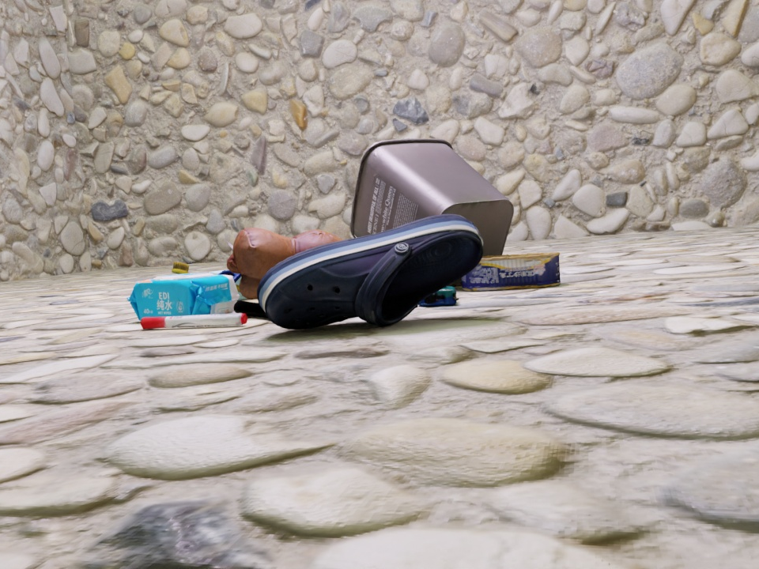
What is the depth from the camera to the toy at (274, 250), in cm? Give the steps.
Edge pixels: (239, 293), (328, 232)
Physical span across the line of sight: about 16.9 cm
Apparent span = sqrt((328 - 239)^2 + (293 - 232)^2) = 108 px
Focal length: about 730 px
Distance from the camera = focal length * physical span / apparent span = 730 * 16.9 / 108 = 114.2 cm
